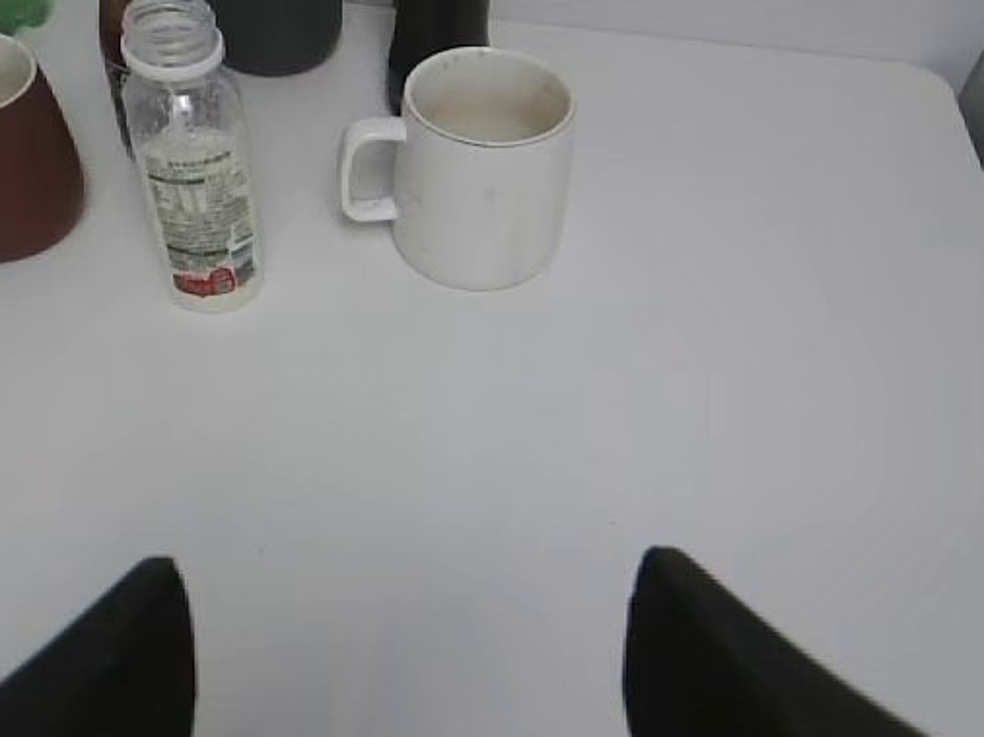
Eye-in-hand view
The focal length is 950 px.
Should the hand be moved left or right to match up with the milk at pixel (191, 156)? Going by the photo, left.
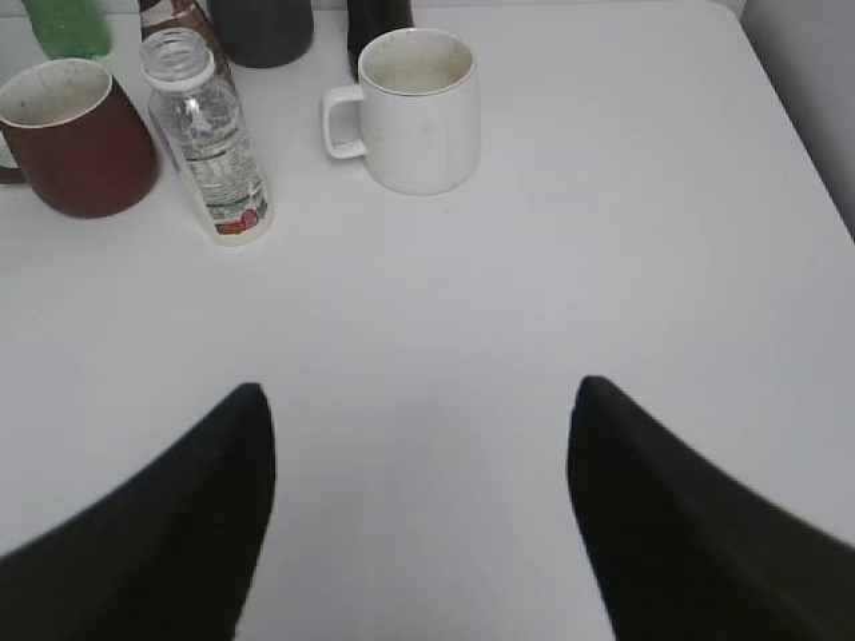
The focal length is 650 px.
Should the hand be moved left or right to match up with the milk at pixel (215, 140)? Going by the photo, left.
